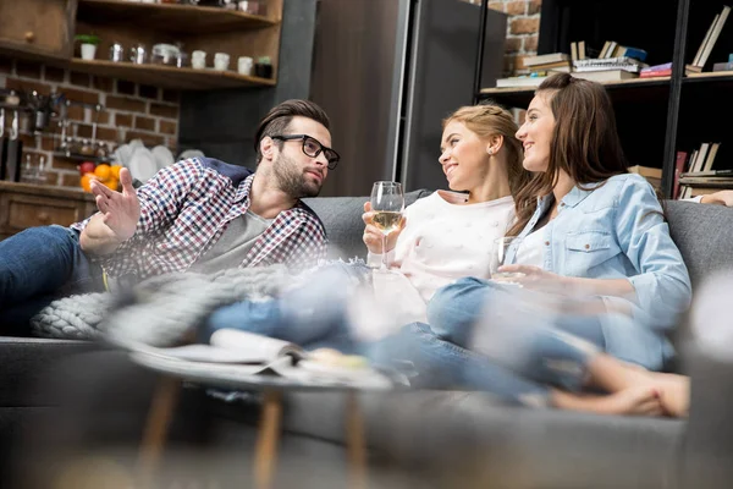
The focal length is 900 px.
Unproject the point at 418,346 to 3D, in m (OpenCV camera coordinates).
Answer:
(0.02, 0.03, 0.26)

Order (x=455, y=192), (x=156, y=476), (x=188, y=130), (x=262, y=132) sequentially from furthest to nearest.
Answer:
(x=188, y=130) > (x=455, y=192) > (x=262, y=132) > (x=156, y=476)

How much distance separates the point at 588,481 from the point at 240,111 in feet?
11.6

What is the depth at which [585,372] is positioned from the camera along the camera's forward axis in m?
0.25

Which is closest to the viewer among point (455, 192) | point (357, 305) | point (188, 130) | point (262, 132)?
point (357, 305)

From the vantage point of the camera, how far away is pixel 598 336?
0.83 feet

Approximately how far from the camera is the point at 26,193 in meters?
3.00

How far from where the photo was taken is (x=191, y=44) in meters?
3.79

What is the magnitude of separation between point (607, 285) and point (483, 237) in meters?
0.89

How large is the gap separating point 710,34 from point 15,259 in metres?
2.50

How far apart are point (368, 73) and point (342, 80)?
0.10m

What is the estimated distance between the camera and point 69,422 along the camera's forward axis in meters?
0.24

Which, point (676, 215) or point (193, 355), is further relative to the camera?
point (676, 215)

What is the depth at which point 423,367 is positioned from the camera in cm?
25

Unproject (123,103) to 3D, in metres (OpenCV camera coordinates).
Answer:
(-1.01, -0.59, 3.74)

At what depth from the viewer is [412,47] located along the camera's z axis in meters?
3.37

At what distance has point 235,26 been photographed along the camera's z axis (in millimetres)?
3607

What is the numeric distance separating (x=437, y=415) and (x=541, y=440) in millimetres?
28

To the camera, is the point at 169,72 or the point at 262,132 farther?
the point at 169,72

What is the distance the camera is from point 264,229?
1007mm

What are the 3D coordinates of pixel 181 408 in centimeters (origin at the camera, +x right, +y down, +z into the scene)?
(-5, 4, 23)

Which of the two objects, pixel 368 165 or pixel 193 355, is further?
pixel 368 165
